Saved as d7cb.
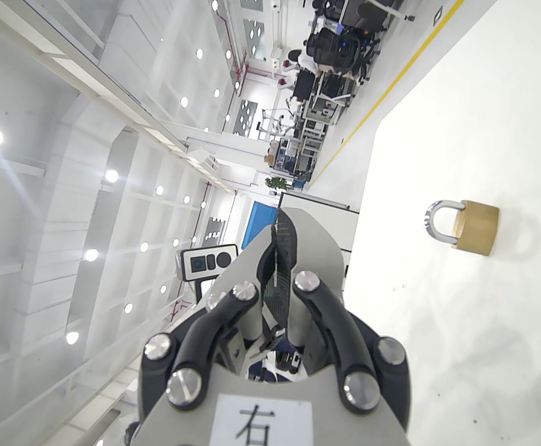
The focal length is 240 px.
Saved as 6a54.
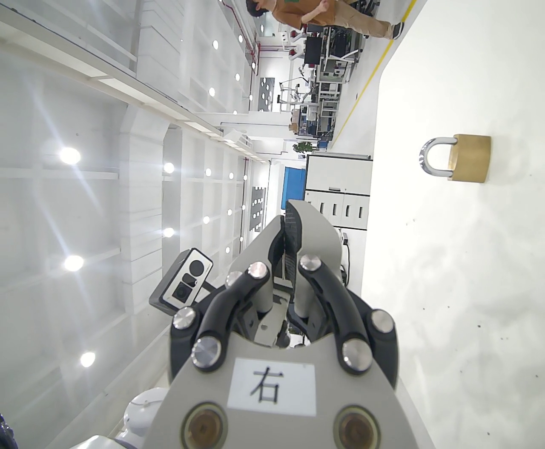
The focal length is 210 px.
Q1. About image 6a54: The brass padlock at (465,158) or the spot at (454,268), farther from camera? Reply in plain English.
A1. Between the brass padlock at (465,158) and the spot at (454,268), the object deeper in the scene is the spot at (454,268).

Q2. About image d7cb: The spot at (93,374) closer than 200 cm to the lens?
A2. No.

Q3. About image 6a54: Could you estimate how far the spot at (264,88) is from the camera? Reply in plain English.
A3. The distance from the camera to the spot at (264,88) is 601.9 cm.

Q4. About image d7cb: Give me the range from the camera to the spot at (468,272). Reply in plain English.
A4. The depth at the spot at (468,272) is 22.1 cm.

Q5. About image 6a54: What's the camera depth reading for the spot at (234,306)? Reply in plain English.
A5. The estimated depth of the spot at (234,306) from the camera is 7.4 cm.

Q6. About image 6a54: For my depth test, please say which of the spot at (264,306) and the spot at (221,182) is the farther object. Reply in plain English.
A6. Checking the spot at (264,306) against the spot at (221,182), the farther from the camera turns out to be the spot at (221,182).

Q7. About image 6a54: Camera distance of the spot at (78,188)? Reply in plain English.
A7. The spot at (78,188) lies at roughly 253.6 cm from the camera.

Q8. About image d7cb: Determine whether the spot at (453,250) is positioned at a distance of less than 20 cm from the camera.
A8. No.

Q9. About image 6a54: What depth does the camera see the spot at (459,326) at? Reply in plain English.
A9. Relative to the camera, the spot at (459,326) sits at a depth of 19.0 cm.

